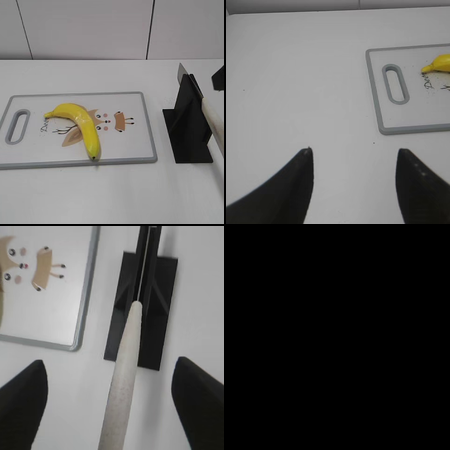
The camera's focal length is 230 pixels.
### Checking: how far is the board located at (377, 93) from my camera right now? Use m. Round it. Format: JSON
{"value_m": 0.44}

### Depth ordering question: pixel (245, 154) in front of pixel (367, 211) relative to the camera? Format: JSON
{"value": false}

### How far from the camera would you say pixel (257, 109) is? Use m. Round it. Format: JSON
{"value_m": 0.44}

### How far from the camera would you say pixel (326, 116) is? Use m. Round it. Format: JSON
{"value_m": 0.42}

### How far back is pixel (390, 135) relative to pixel (300, 211), as seen by the camera? Use m. Round it. Format: JSON
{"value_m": 0.29}

### Estimate the camera's range to pixel (321, 76). Use m. Round it. Format: JSON
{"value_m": 0.48}

